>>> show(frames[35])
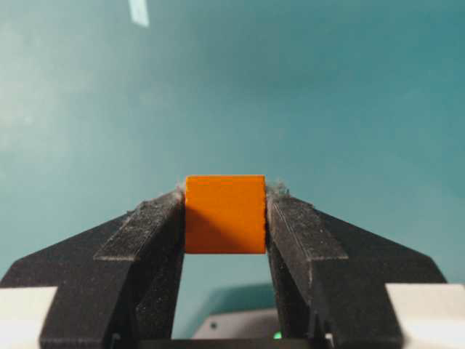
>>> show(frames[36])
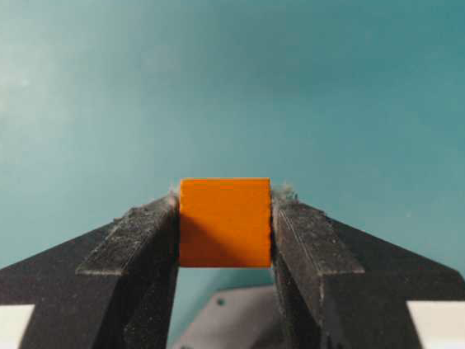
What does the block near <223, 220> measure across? About 24 mm
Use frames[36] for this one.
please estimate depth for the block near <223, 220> About 141 mm
